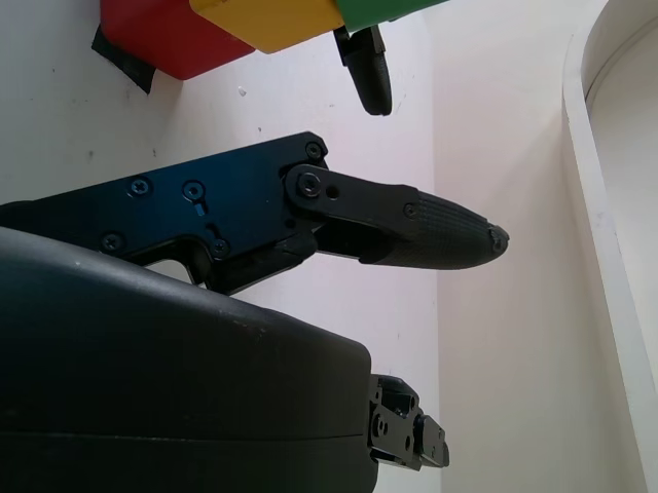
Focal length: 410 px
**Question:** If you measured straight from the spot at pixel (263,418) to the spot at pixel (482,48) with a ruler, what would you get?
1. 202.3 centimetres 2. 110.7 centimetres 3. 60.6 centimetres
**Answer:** 2

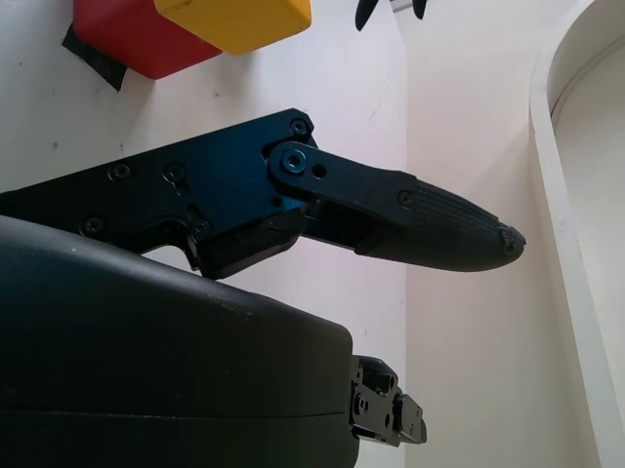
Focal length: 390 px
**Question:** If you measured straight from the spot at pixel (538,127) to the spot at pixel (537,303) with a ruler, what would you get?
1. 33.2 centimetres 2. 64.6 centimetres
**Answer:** 1

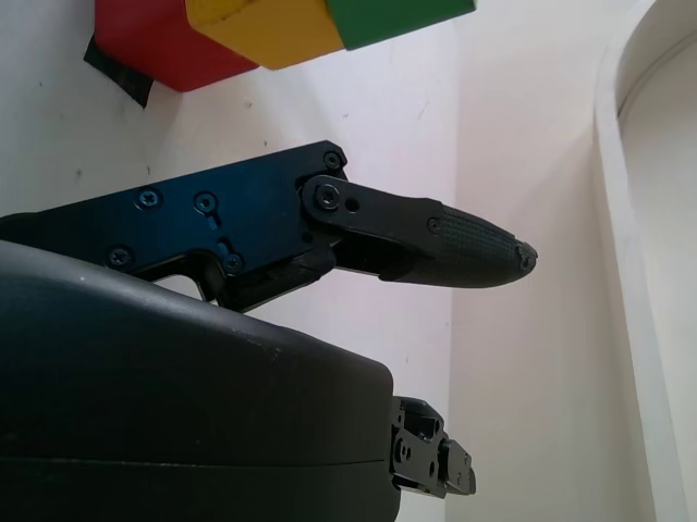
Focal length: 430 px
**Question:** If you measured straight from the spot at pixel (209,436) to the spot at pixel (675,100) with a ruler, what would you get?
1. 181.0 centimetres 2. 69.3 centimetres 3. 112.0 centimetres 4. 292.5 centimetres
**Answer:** 3

